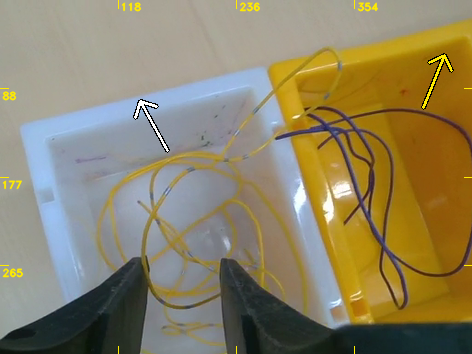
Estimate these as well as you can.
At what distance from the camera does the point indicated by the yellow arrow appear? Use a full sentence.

The distance from the camera to the point indicated by the yellow arrow comes out to 0.194 m.

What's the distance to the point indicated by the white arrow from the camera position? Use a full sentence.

The depth of the point indicated by the white arrow is 0.168 m.

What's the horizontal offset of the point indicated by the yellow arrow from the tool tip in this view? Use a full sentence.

The horizontal offset in the image from the tool tip to the point indicated by the yellow arrow is 0.141 m to the right.

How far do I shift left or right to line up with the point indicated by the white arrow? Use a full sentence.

With respect to the gripper tips, the lateral displacement of the point indicated by the white arrow is 0.021 m to the left.

